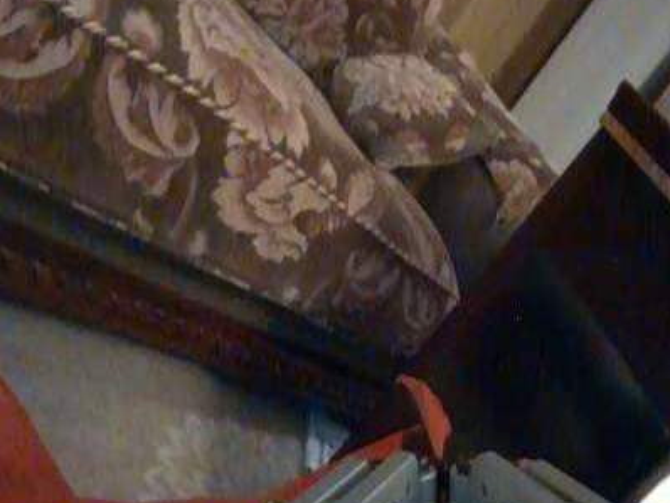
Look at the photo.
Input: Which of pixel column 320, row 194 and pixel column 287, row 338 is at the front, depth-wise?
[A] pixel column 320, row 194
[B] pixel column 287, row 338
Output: A
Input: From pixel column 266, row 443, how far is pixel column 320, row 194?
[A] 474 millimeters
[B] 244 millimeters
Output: A
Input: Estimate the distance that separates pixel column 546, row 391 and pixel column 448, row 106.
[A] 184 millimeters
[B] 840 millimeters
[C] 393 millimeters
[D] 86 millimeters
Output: B
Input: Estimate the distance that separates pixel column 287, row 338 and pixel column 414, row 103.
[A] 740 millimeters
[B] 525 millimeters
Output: B
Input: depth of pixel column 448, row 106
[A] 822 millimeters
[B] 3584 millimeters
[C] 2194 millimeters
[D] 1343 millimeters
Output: D
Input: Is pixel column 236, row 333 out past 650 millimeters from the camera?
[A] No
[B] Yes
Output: B
